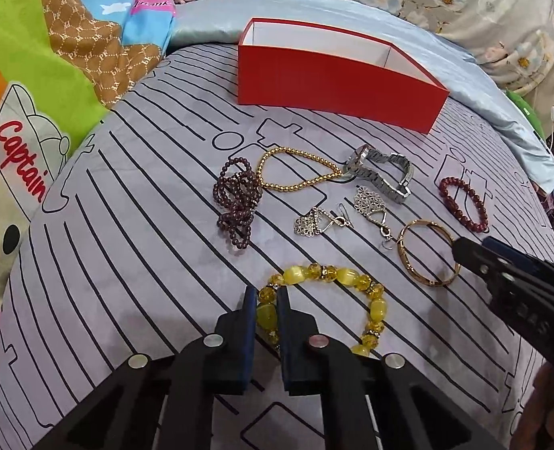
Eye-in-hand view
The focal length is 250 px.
Is a red box visible?
yes
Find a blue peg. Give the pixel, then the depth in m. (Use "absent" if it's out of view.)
absent
distance pixel 264,33 and the silver watch at pixel 381,172
Measure in m. (Use "absent" if it's out of view.)
roughly 0.285 m
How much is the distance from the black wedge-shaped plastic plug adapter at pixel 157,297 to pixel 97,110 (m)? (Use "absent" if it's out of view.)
absent
